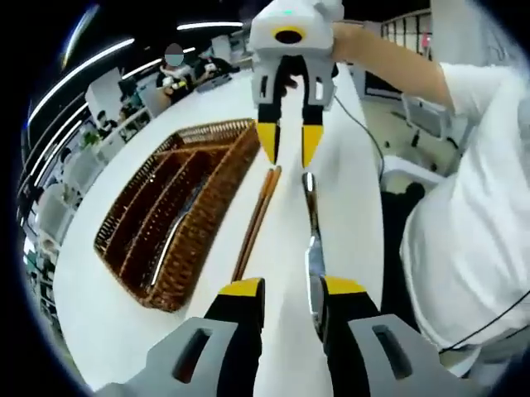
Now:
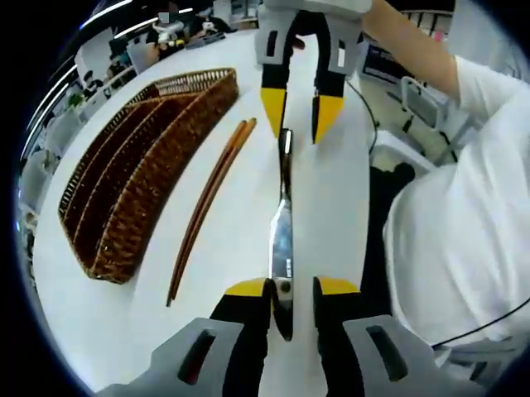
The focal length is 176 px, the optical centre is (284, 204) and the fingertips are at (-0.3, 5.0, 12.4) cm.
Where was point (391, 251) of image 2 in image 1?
[409, 266]
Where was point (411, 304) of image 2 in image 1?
[430, 310]
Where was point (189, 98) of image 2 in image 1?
[219, 150]
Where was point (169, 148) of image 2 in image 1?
[211, 196]
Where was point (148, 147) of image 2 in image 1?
[191, 196]
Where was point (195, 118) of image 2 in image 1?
[229, 169]
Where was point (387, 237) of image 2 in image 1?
[404, 255]
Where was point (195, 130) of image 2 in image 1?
[231, 179]
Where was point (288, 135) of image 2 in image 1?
[309, 177]
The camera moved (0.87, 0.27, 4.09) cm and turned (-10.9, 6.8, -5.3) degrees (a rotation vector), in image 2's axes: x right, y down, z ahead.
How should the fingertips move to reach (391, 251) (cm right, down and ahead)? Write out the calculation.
In image 1: (409, 266)
Lens distortion: too large to triangulate
Depth ≈ 22.0 cm
Right of the camera ≈ 15.9 cm
Down from the camera ≈ 6.9 cm
From the fingertips = (right, down, depth) - fingertips = (15.9, 6.9, 22.0) - (-0.3, 5.0, 12.4) = (16.2, 1.9, 9.6) cm
Would the fingertips close on that exact spot? no
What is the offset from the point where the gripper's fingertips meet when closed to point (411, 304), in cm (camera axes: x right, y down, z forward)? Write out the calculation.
In image 1: (430, 310)
Lens distortion: too large to triangulate
Depth ≈ 14.7 cm
Right of the camera ≈ 15.6 cm
Down from the camera ≈ 12.3 cm
From the fingertips = (right, down, depth) - fingertips = (15.6, 12.3, 14.7) - (-0.3, 5.0, 12.4) = (15.9, 7.3, 2.3) cm
Would the fingertips close on that exact spot? no
